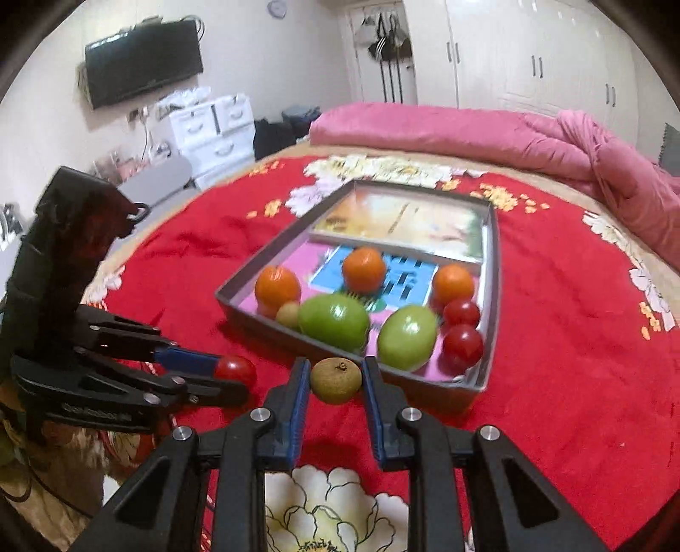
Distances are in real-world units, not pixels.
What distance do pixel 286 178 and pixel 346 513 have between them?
551mm

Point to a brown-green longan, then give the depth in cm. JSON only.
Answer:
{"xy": [336, 380], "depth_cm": 10.7}

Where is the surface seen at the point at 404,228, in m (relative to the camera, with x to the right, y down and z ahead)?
(0.081, -0.083, 0.302)

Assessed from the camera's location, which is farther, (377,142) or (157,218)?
(157,218)

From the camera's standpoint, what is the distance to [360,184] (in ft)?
1.304

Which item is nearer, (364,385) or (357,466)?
(364,385)

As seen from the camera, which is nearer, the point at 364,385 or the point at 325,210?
the point at 364,385

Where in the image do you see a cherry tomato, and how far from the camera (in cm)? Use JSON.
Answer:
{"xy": [236, 368], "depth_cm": 15.6}

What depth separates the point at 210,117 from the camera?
1085mm

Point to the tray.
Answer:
[493, 272]

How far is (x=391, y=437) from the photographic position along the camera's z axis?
0.070 m

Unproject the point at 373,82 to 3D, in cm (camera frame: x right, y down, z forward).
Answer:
(45.8, -269.9, 243.3)

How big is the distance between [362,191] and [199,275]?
27.8 centimetres

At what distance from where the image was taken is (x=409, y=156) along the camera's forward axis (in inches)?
23.67

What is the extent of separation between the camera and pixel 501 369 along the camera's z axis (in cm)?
16.1

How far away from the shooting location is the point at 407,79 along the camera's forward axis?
222.7cm

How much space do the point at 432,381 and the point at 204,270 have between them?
0.996 ft

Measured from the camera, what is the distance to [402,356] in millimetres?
155

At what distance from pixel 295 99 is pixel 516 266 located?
2.626 meters

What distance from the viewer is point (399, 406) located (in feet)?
0.269
